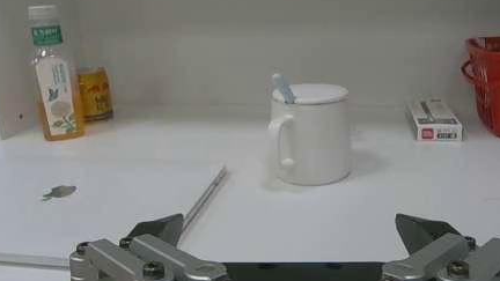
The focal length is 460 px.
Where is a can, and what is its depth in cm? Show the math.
Location: (94, 83)
Edge pixels: (92, 68), (99, 119)
Size in the image = sqrt((99 - 92)**2 + (119 - 68)**2) = 51 px
Actual size ~ 8.6 cm
Distance = focal length * actual size / size in the image = 460 * 8.6 / 51 = 77.6 cm
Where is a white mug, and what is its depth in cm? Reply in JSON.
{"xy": [309, 153], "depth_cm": 48.2}
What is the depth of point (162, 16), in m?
0.849
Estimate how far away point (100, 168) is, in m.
0.541
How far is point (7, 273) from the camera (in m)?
0.360
